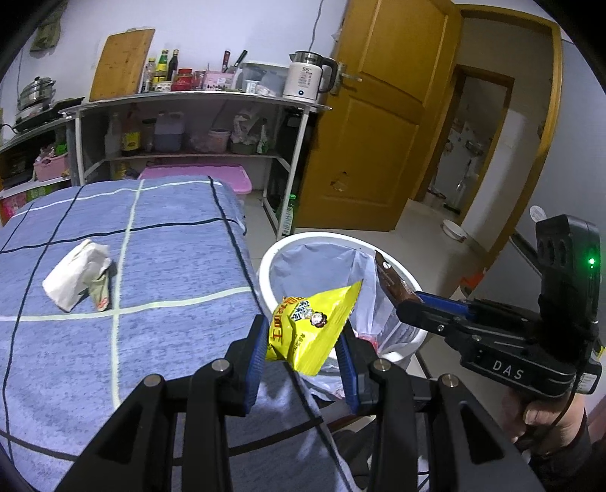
farther object (the point at (392, 98) | the point at (430, 222)) - the point at (430, 222)
depth reading for the point at (307, 195) - 116 centimetres
the point at (430, 222) to the point at (388, 446) straight line - 235 centimetres
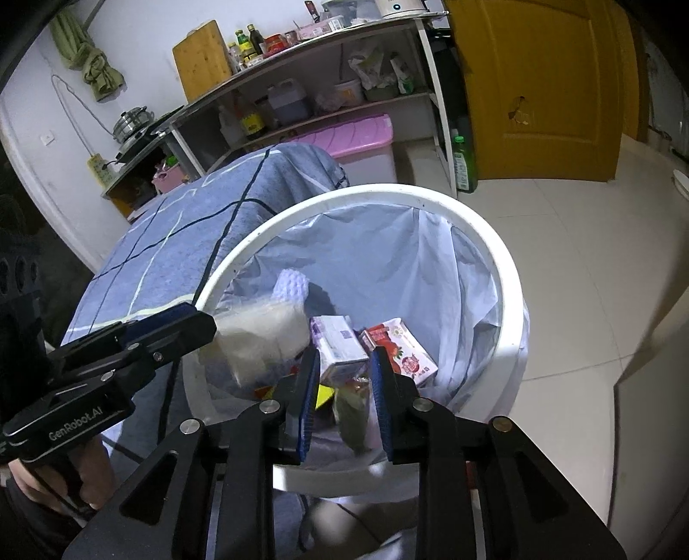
farther object (the point at (215, 227) | the point at (302, 391)) - the point at (215, 227)
depth reading for the point at (502, 127) - 73 centimetres
the point at (483, 156) to the point at (215, 227) straight line - 101 centimetres
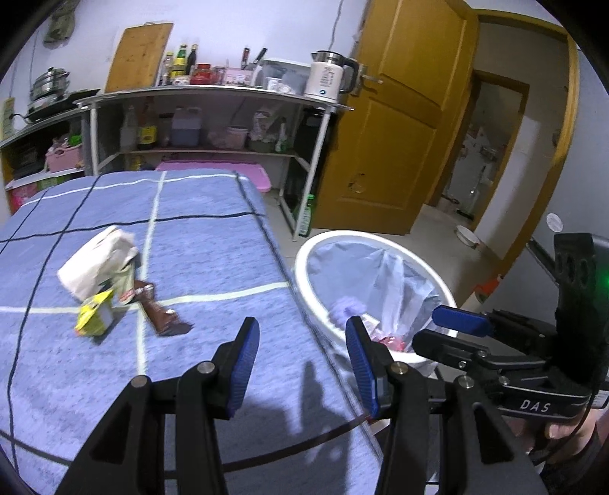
farther object (the point at (311, 123) | the point at (286, 183)) - the point at (286, 183)
depth reading for the point at (123, 374) - 13 centimetres
the point at (311, 123) to the point at (389, 230) straight line - 85 centimetres
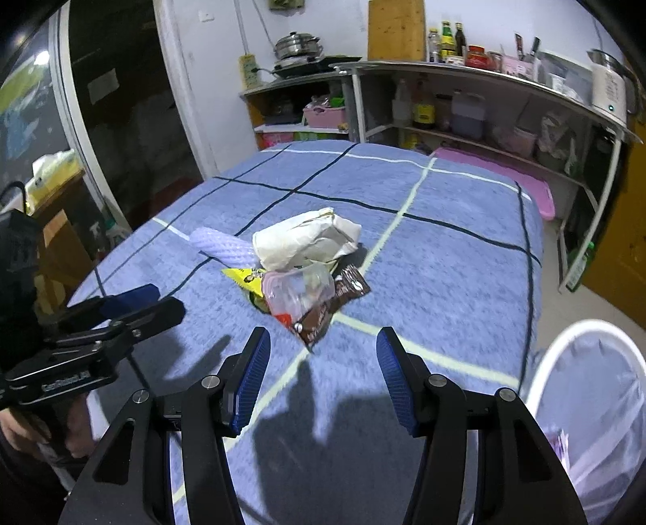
farther object (the point at (352, 124) | the point at (201, 205)) - the point at (352, 124)
depth reading for the point at (277, 109) - 113 centimetres
the point at (277, 109) to the point at (403, 430) straight line - 144 centimetres
